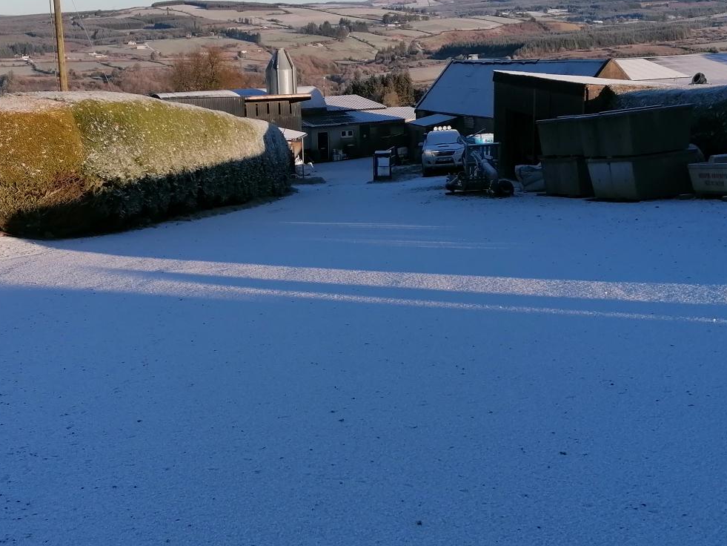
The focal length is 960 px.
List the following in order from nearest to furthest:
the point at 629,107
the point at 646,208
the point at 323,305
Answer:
the point at 323,305 < the point at 646,208 < the point at 629,107

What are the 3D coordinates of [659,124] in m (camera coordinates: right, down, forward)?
(5.66, -2.84, 18.40)

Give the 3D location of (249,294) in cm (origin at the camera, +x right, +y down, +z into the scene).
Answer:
(-137, 26, 1147)

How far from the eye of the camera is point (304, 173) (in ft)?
156

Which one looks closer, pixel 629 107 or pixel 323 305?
pixel 323 305

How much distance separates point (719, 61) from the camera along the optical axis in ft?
123

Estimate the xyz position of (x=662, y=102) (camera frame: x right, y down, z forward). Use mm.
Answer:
(6834, -3901, 22007)

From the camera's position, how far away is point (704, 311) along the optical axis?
368 inches

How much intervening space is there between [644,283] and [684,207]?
736 cm

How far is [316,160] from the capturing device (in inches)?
2489

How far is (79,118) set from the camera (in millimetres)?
19165

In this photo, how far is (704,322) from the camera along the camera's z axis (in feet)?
29.2

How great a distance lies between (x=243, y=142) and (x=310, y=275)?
13160 mm

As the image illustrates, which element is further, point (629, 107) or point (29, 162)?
point (629, 107)

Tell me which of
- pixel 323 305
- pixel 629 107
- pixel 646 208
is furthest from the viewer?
pixel 629 107

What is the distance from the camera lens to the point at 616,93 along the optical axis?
2368 centimetres

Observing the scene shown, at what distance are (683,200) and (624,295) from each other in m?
9.01

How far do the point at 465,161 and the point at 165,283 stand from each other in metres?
12.9

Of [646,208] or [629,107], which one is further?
[629,107]

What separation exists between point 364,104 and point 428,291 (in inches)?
2617

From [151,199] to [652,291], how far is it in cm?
1291

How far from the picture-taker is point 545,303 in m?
10.1

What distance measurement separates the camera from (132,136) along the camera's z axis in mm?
19970
